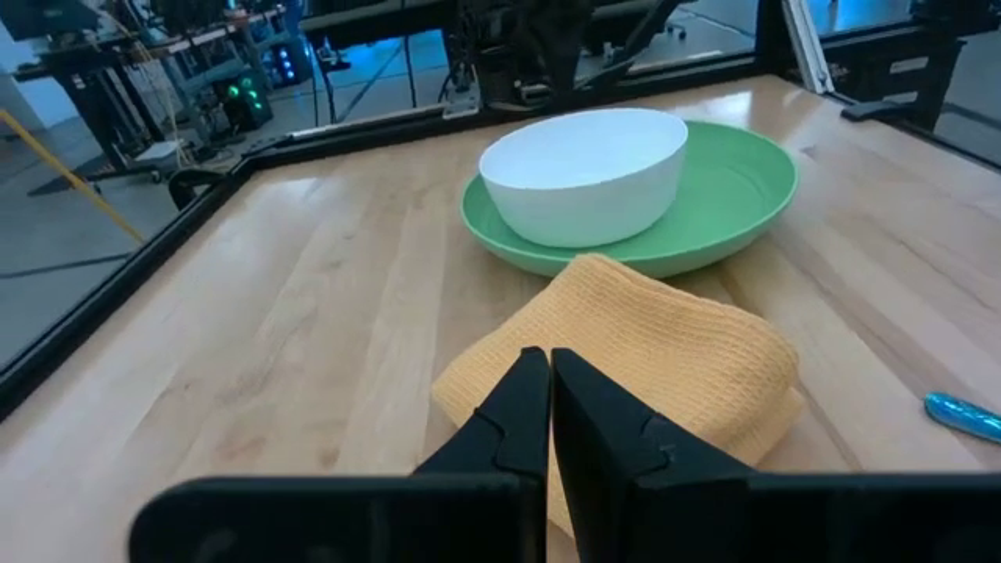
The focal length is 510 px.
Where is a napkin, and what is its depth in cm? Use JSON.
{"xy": [657, 352], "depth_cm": 20.9}
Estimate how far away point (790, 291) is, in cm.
30.6
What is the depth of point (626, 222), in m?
0.350
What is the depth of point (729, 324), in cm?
20.7
